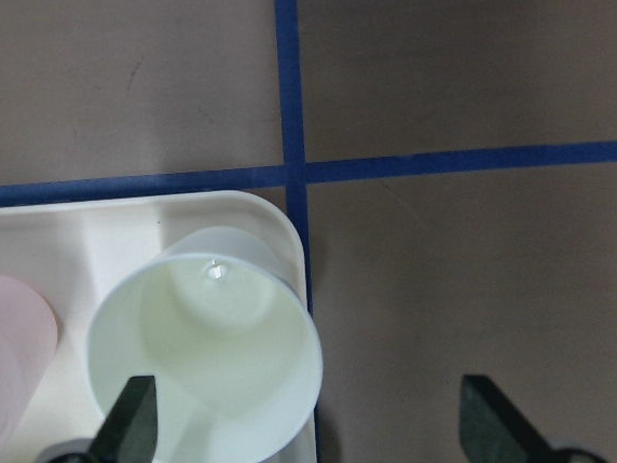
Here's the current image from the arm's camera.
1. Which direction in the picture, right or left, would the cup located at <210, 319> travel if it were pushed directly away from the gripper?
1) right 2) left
2)
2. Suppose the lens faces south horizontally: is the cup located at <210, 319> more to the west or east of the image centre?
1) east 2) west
1)
